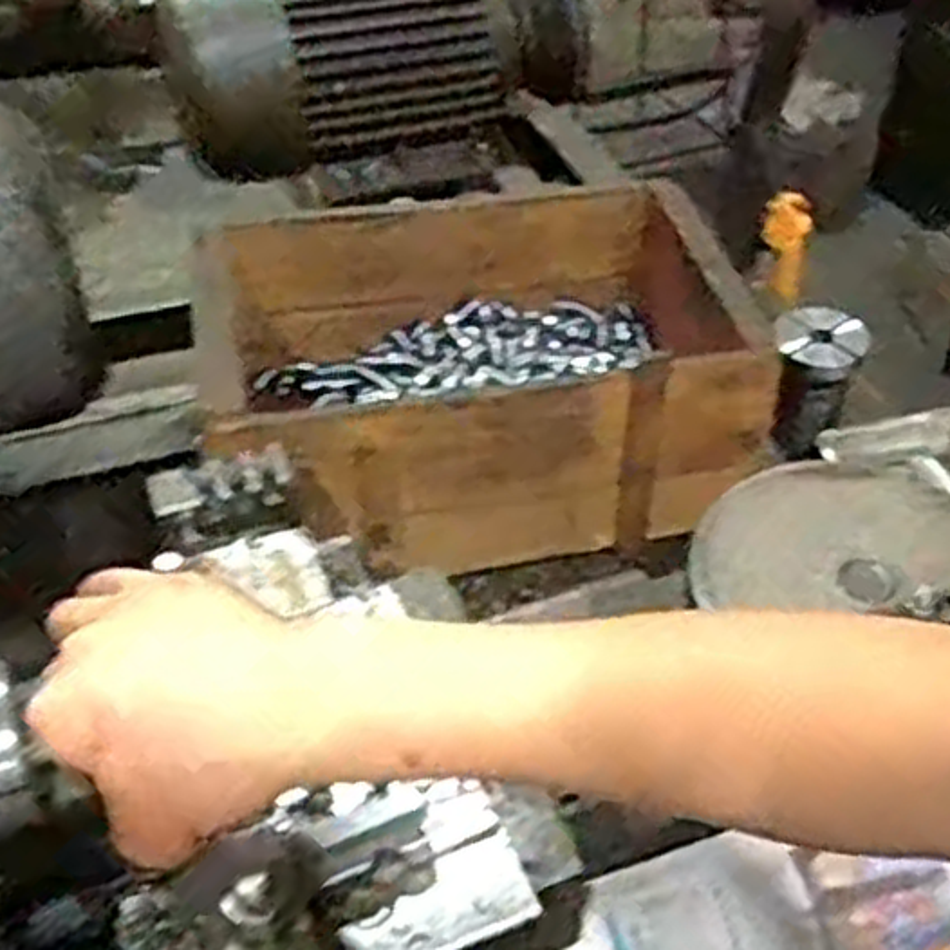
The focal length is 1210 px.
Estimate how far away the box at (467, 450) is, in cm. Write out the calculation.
Opposite edges: (202, 410), (776, 355)
True size ~ 40.3 cm
Apparent size = sqrt((776 - 202)**2 + (410 - 355)**2) = 577 px
Distance = focal length * true size / apparent size = 1210 * 40.3 / 577 = 84.5 cm
